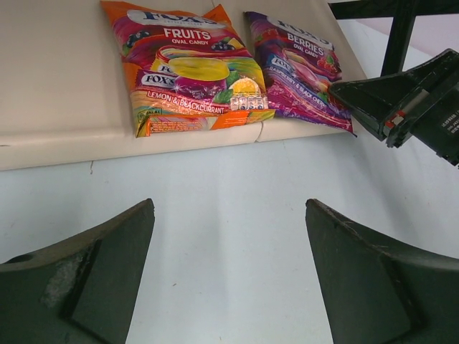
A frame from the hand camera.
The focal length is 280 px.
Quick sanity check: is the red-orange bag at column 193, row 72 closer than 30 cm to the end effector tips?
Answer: yes
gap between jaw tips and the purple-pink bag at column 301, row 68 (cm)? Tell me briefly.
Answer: It's 23.3 cm.
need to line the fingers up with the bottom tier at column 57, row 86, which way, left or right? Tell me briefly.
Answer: Pretty sure it's left.
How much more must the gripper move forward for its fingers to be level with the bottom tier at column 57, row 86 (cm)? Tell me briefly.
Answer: The bottom tier at column 57, row 86: 11.8 cm.
